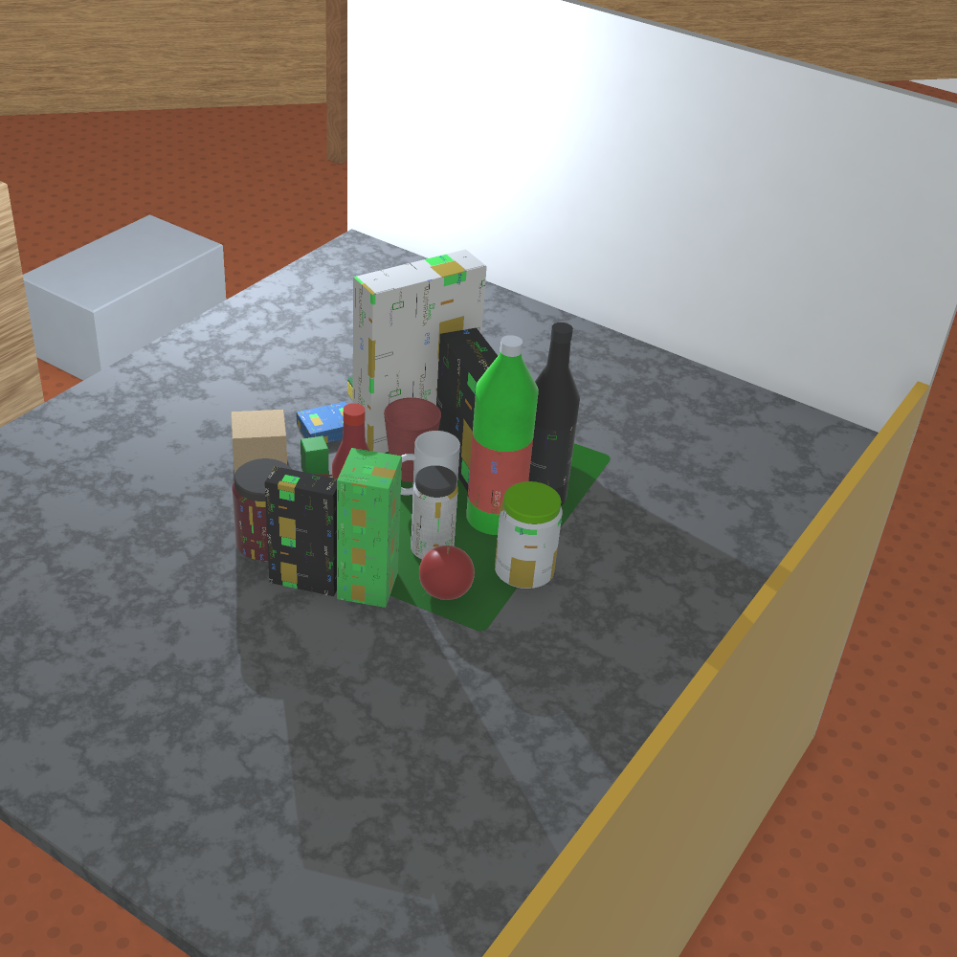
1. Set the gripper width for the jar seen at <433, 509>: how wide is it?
Around 6cm.
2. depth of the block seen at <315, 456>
Around 198cm.
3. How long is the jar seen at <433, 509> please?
Around 12cm.
